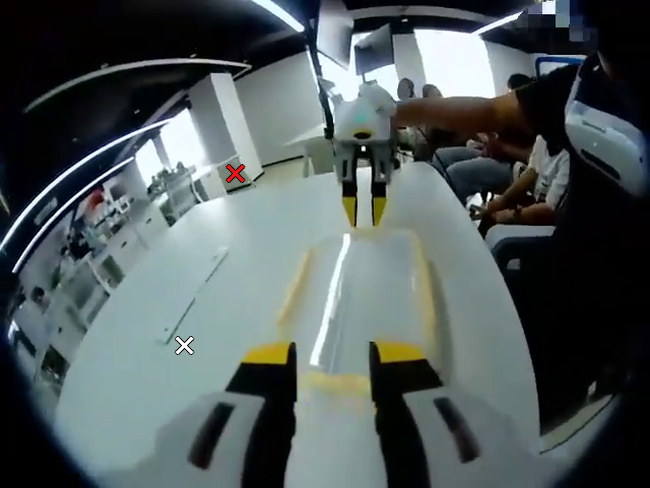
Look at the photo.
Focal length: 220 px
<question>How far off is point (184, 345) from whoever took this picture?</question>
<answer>Roughly 28.6 centimetres.</answer>
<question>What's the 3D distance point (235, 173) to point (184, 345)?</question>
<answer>Roughly 417.5 centimetres.</answer>
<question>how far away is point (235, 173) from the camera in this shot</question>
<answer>Roughly 381.2 centimetres.</answer>
